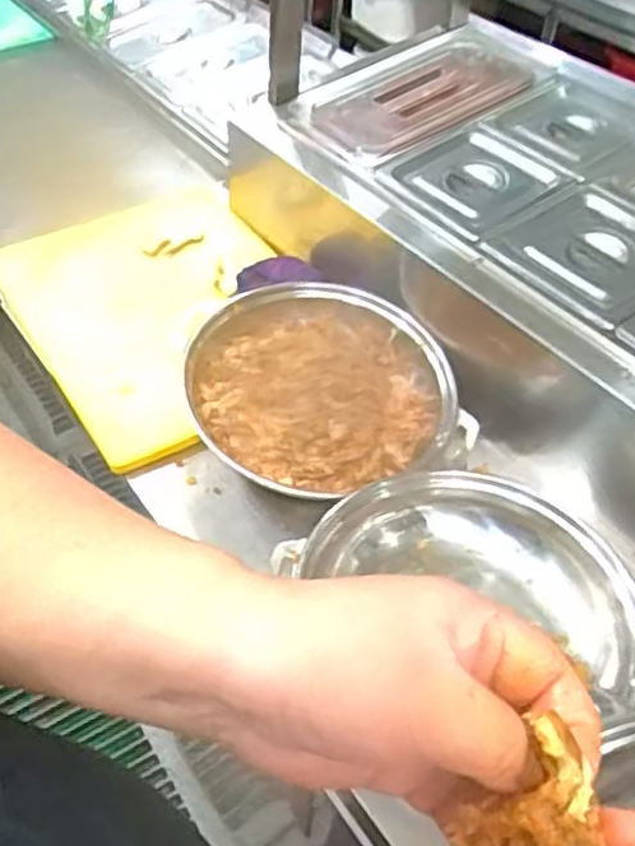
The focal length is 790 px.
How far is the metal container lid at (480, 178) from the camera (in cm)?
91.8
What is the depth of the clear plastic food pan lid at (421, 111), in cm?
107.4
